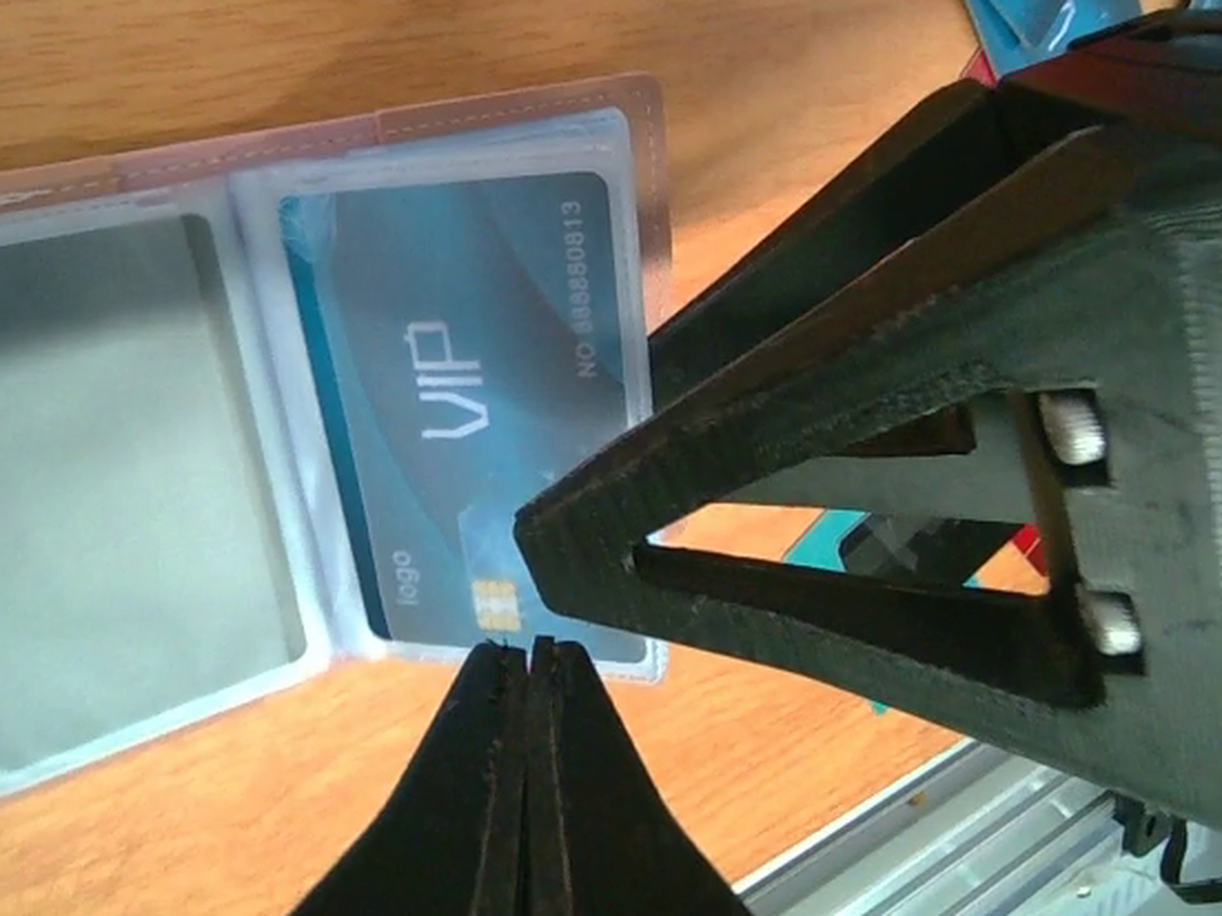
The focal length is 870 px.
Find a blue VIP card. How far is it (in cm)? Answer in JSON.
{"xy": [466, 304], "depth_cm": 13.4}
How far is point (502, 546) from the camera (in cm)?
14.8
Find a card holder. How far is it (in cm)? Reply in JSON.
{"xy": [87, 520], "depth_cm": 13.9}
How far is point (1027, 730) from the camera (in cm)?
9.0
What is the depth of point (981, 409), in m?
0.13
